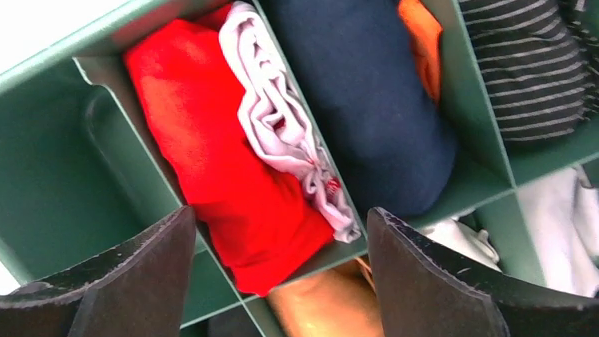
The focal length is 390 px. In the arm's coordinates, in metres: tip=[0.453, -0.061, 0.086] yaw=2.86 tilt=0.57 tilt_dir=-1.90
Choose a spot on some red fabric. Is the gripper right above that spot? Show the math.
Red fabric: at (264, 227)
Going straight down, the gripper lands at: (280, 211)
Offset right in the picture: about -0.006 m
Offset up in the picture: about -0.007 m
Picture right, in the arm's axes = (cos(yaw), sin(yaw)) = (cos(2.86), sin(2.86)) = (-0.961, 0.278)
Picture up, in the arm's axes = (-sin(yaw), cos(yaw)) = (-0.278, -0.961)
Move = offset right * picture right + offset up * picture up = -0.006 * (-0.961, 0.278) + (-0.007) * (-0.278, -0.961) = (0.008, 0.005) m
Goal = tip + move = (0.453, -0.061) + (0.008, 0.005) = (0.461, -0.056) m
Length of the move = sqrt(0.008^2 + 0.005^2) = 0.009 m
Lined up (within 0.02 m)? 0.009 < 0.02, so yes
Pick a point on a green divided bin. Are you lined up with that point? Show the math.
Green divided bin: at (64, 173)
Going straight down, the gripper lands at: (280, 211)
Offset right in the picture: about -0.099 m
Offset up in the picture: about 0.007 m
Picture right, in the arm's axes = (cos(yaw), sin(yaw)) = (cos(2.86), sin(2.86)) = (-0.961, 0.278)
Picture up, in the arm's axes = (-sin(yaw), cos(yaw)) = (-0.278, -0.961)
Move = offset right * picture right + offset up * picture up = -0.099 * (-0.961, 0.278) + 0.007 * (-0.278, -0.961) = (0.093, -0.034) m
Goal = tip + move = (0.453, -0.061) + (0.093, -0.034) = (0.546, -0.095) m
Length of the move = sqrt(0.093^2 + (-0.034)^2) = 0.099 m
Lined up (within 0.02 m)? 0.099 >= 0.02, so no
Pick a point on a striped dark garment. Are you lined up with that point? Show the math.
Striped dark garment: at (531, 60)
Going straight down, the gripper lands at: (280, 211)
Offset right in the picture: about 0.096 m
Offset up in the picture: about 0.055 m
Picture right, in the arm's axes = (cos(yaw), sin(yaw)) = (cos(2.86), sin(2.86)) = (-0.961, 0.278)
Picture up, in the arm's axes = (-sin(yaw), cos(yaw)) = (-0.278, -0.961)
Move = offset right * picture right + offset up * picture up = 0.096 * (-0.961, 0.278) + 0.055 * (-0.278, -0.961) = (-0.108, -0.026) m
Goal = tip + move = (0.453, -0.061) + (-0.108, -0.026) = (0.345, -0.087) m
Length of the move = sqrt((-0.108)^2 + (-0.026)^2) = 0.111 m
Lined up (within 0.02 m)? 0.111 >= 0.02, so no
